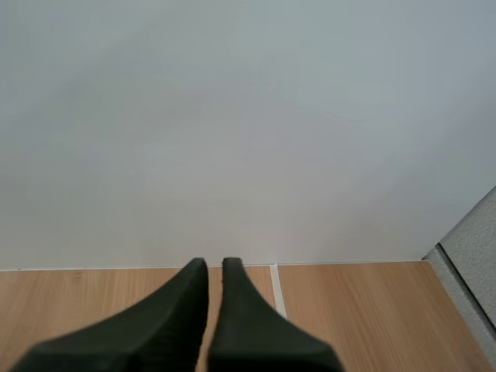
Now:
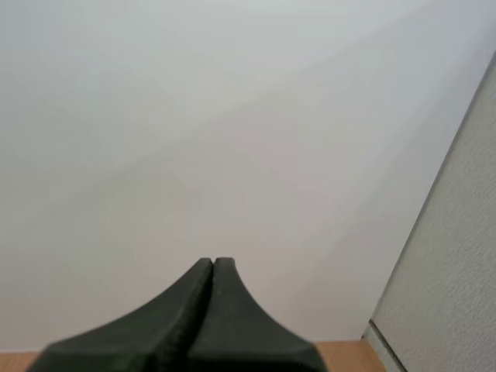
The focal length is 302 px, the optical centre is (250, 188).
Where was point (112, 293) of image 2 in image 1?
[133, 218]
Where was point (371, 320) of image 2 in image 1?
[439, 243]
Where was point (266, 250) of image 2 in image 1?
[326, 169]
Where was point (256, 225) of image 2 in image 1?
[316, 136]
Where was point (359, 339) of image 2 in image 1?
[419, 261]
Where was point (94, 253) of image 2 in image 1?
[101, 175]
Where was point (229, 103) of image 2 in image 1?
out of view
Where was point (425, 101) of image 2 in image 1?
out of view
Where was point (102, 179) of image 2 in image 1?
[84, 73]
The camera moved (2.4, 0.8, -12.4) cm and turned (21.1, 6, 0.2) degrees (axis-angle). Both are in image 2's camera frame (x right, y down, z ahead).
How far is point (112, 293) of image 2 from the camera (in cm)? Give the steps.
Same point in image 1: (133, 218)
Lens distortion: small
Without the rotation = (133, 218) rotated by (-21.1, -6, -0.2) degrees = (78, 346)
Shift in y = 346 − 293 = 53 px
Pixels from centre = 346 − 188 = 158 px
Depth = (focal length × move down − pixels from centre × move ahead) / shift = (302 × 0.8 − 158 × (-12.4)) / 53 = (241.6 − (-1959.2)) / 53 = 2200.8 / 53 = 41.5 cm
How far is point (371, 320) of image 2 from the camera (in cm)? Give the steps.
Same point in image 1: (439, 243)
Lens distortion: small
Without the rotation = (439, 243) rotated by (-21.1, -6, -0.2) degrees = (421, 364)
Shift in x = 421 − 371 = 50 px
Pixels from centre = 421 − 250 = 171 px
Depth = (focal length × move right − pixels from centre × move ahead) / shift = (302 × 2.4 − 171 × (-12.4)) / 50 = (724.8 − (-2120.4)) / 50 = 2845.2 / 50 = 56.9 cm
